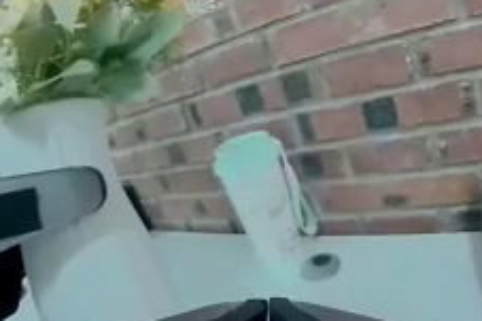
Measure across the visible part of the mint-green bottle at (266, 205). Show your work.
True span ≈ 9.5 cm
Edges: (238, 220), (300, 189)
Apparent span = √((300 - 238)² + (220 - 189)²) = 69 px
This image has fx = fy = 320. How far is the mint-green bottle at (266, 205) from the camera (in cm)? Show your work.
Depth = focal length × true span / apparent span = 320 × 9.5 / 69 = 44.1 cm
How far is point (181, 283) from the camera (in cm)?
48.5
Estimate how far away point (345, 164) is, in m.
0.442
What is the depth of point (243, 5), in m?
0.412
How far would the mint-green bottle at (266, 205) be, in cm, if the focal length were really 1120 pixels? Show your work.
Depth = focal length × true span / apparent span = 1120 × 9.5 / 69 = 154.2 cm
